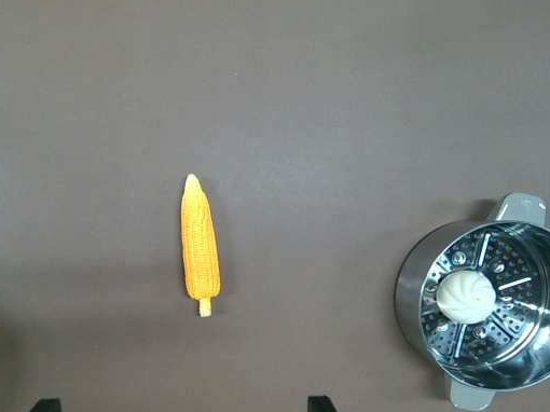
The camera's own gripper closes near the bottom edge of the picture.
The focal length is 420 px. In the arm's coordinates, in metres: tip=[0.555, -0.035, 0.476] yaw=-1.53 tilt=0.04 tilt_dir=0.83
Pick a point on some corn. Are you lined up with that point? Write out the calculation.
Corn: pixel (201, 257)
Spot straight below the gripper: (212, 265)
Gap right in the picture ≈ -0.014 m
Gap up in the picture ≈ 0.013 m
Picture right, in the arm's axes = (cos(yaw), sin(yaw)) = (cos(-1.53), sin(-1.53)) = (0.041, -0.999)
Picture up, in the arm's axes = (-sin(yaw), cos(yaw)) = (0.999, 0.041)
Move = gap right × picture right + gap up × picture up = -0.014 × (0.041, -0.999) + 0.013 × (0.999, 0.041) = (0.012, 0.015) m
Goal = tip + move = (0.555, -0.035) + (0.012, 0.015) = (0.567, -0.020) m
Distance to move = √(0.012² + 0.015²) = 0.019 m
Lined up (within 0.02 m)? 0.019 < 0.02, so yes
